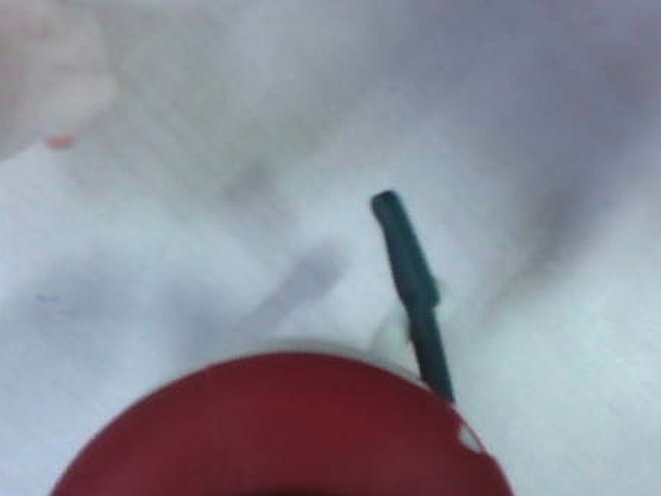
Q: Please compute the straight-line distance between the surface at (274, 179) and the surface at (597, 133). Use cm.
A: 7.2
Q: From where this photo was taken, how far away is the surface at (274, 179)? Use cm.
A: 14.5
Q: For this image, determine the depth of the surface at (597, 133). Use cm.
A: 15.2
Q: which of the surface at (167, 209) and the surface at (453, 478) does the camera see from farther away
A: surface at (167, 209)
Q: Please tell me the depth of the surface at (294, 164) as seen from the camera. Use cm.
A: 14.5
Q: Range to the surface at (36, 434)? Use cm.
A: 14.1
